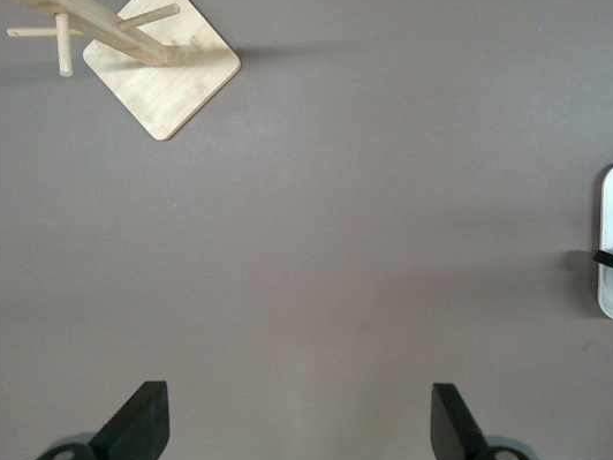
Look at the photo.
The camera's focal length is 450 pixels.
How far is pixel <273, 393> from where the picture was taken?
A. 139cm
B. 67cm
B
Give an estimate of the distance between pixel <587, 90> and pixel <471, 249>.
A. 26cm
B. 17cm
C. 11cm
A
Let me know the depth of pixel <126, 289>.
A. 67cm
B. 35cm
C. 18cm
A
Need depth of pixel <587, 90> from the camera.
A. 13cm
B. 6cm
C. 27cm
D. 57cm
D
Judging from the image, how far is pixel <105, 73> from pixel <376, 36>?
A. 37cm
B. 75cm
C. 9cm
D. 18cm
A
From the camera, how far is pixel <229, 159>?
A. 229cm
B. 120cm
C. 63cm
C
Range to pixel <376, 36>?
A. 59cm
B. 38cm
A
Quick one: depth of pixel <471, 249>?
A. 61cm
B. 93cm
A
